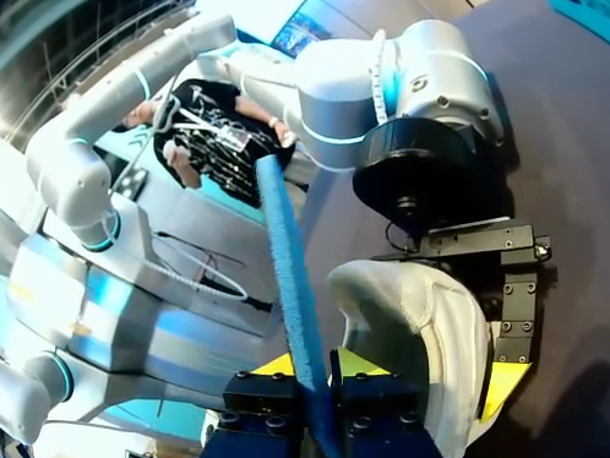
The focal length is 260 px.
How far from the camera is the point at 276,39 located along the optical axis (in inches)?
55.51

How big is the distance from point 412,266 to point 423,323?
0.030 metres

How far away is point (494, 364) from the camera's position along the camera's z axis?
0.289ft

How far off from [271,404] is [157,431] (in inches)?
96.17

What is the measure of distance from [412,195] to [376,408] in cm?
10.2

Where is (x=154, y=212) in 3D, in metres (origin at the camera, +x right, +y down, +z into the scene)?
(-1.330, -0.173, 2.011)

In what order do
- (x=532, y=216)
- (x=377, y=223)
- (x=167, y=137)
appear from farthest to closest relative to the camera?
(x=167, y=137) > (x=377, y=223) > (x=532, y=216)

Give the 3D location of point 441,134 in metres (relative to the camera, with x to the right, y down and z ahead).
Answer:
(0.066, -0.049, 0.109)

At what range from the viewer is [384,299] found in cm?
10.4

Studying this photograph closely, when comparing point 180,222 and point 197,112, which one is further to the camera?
point 180,222

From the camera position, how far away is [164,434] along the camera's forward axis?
1423 mm

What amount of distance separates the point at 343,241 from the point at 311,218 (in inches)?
5.78

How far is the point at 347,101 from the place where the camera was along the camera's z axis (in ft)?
0.760

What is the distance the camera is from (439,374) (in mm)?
83

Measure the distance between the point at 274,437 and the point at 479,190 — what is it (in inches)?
5.76

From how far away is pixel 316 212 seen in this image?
493mm

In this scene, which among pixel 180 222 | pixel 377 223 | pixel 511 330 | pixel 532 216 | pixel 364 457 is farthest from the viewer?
pixel 180 222

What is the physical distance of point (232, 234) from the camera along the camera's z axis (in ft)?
7.601

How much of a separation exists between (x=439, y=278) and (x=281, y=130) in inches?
41.14

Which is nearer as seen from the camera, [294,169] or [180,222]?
[294,169]

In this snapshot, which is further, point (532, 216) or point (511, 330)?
point (532, 216)

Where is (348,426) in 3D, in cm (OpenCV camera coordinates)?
(1.2, 5.9, 5.9)

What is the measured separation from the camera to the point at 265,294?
7.550 feet
